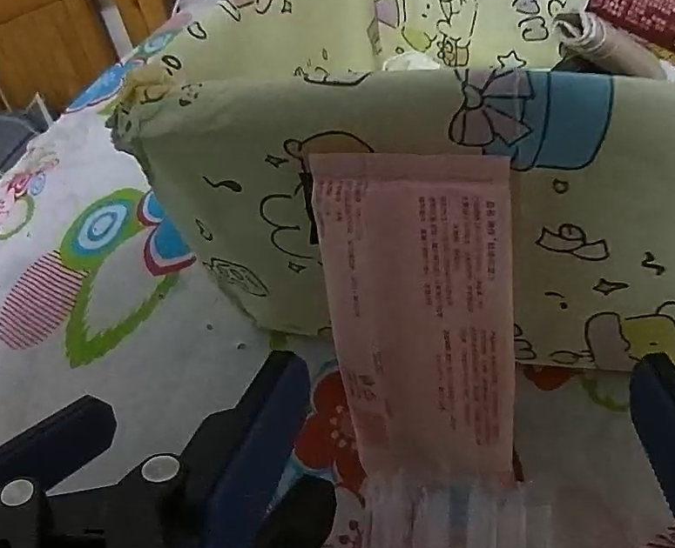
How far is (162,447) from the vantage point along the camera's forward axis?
0.173 m

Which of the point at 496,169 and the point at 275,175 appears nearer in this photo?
the point at 496,169

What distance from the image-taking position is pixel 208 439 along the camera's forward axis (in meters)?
0.090

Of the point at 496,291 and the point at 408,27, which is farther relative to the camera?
the point at 408,27

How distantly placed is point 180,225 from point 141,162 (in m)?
0.026

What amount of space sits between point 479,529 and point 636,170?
0.089 m

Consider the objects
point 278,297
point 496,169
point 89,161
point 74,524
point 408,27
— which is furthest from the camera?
point 89,161

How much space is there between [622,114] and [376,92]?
43 mm

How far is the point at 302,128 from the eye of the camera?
0.101m

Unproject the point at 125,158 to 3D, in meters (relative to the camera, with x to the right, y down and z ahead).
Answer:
(-0.133, -0.066, 0.307)

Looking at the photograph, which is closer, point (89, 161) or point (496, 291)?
point (496, 291)

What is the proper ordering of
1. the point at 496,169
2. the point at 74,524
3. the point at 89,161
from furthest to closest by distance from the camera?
the point at 89,161 > the point at 496,169 > the point at 74,524

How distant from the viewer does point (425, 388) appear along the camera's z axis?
11.7 cm

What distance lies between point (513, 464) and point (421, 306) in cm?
5.3

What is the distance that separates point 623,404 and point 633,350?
0.071 ft

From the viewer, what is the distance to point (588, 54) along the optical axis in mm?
140

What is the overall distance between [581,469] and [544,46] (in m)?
0.176

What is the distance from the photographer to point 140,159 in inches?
4.86

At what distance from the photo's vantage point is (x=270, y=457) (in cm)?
9.7

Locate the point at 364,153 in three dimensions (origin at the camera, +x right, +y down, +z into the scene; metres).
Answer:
(0.005, -0.023, 0.102)

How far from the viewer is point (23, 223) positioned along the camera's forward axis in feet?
0.965

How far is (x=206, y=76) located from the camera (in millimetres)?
144

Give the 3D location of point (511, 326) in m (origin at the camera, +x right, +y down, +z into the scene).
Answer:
(0.035, 0.011, 0.106)
